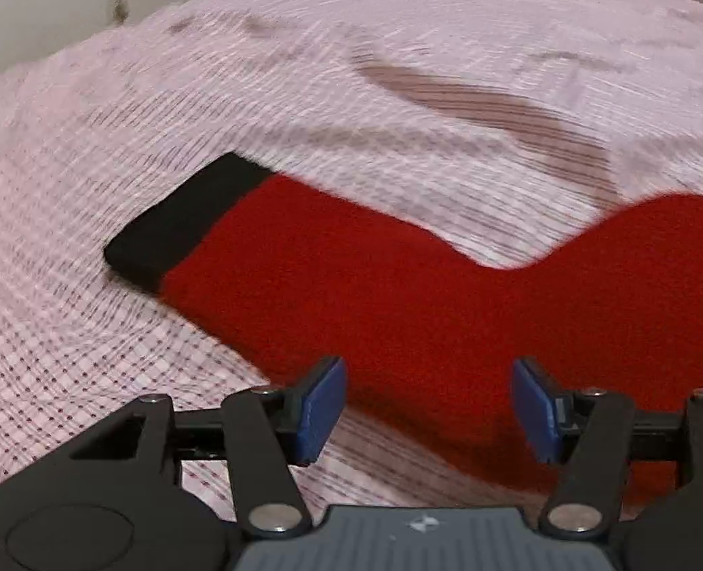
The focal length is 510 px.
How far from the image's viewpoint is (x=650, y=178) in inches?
11.99

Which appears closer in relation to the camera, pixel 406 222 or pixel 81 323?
pixel 81 323

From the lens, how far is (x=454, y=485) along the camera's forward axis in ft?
0.589

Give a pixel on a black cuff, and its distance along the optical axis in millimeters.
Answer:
[184, 224], 261 millimeters

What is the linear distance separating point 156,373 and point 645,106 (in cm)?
43.7

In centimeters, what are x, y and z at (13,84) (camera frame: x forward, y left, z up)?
(38.9, 34.0, 18.4)

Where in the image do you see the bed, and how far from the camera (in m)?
(496,47), 0.444 m

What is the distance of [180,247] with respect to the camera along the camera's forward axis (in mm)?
249

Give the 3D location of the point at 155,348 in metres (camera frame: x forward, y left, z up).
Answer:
(0.218, 0.090, -0.029)

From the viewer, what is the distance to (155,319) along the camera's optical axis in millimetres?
230

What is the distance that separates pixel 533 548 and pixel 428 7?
23.91 inches

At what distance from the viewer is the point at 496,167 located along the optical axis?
308 millimetres

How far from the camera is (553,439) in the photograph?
0.323ft

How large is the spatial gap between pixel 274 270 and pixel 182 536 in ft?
0.611

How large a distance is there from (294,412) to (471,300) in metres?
0.133

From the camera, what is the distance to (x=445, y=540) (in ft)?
0.190

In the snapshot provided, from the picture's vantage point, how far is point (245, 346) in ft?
0.714

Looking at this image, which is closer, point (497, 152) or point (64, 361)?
point (64, 361)

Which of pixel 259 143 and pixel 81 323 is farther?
pixel 259 143
